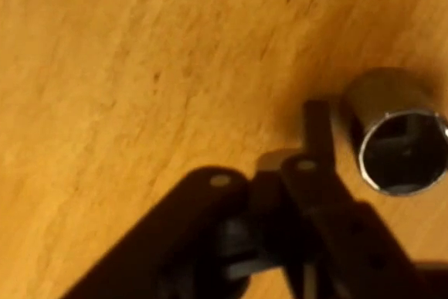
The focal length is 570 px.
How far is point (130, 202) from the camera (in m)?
0.17
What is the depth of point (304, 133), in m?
0.14
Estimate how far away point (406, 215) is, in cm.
18.5
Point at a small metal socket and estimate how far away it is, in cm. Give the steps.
Location: (402, 139)
Edges: (381, 68), (417, 192)
Size in pixels = sqrt((417 - 381)^2 + (192 - 68)^2) = 129 px
Actual size: about 3.6 cm
Distance from the camera = focal length * actual size / size in pixels = 570 * 3.6 / 129 = 15.9 cm
